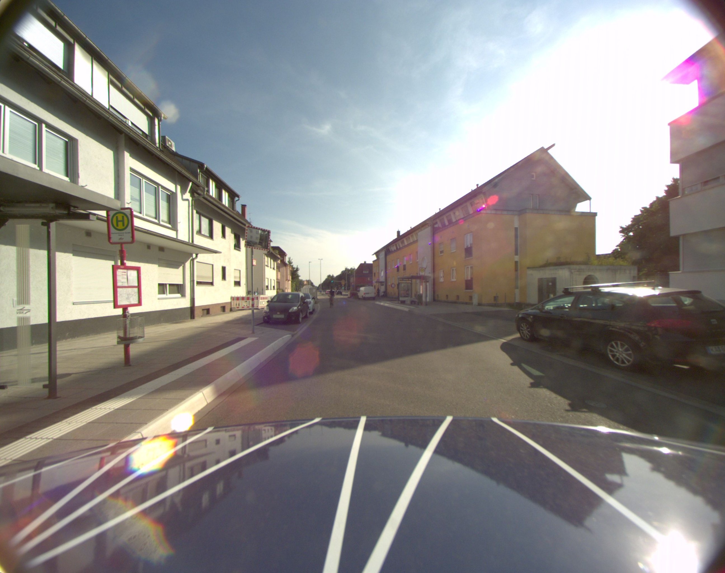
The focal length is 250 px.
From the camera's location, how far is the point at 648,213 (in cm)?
2312

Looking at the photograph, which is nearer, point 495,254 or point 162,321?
point 162,321

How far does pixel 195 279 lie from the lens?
13.4 metres

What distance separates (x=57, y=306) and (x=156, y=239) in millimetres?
2913

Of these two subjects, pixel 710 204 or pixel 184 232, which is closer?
pixel 710 204

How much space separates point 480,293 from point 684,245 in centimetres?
1164

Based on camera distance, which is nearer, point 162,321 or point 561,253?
point 162,321

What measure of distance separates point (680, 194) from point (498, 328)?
8105 mm

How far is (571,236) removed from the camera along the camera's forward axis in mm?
20951

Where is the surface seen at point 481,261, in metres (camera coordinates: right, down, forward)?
(9.38, -2.20, 20.24)

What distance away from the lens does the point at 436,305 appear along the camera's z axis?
2250cm

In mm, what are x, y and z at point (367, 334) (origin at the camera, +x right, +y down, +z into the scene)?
(130, 1646, 9326)

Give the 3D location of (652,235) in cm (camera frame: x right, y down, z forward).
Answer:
(2504, -464, 2211)

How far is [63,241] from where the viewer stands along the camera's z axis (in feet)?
21.9

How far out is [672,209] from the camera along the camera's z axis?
944cm

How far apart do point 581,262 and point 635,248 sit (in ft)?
36.7

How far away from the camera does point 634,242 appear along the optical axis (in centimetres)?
2295

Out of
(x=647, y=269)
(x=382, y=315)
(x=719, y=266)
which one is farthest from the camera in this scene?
(x=647, y=269)

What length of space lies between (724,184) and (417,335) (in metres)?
10.9

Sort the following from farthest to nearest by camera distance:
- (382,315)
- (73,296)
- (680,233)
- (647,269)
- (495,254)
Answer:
(647,269)
(495,254)
(382,315)
(680,233)
(73,296)

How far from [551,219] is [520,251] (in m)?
3.42

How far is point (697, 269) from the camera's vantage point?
348 inches

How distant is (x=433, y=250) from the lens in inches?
1117
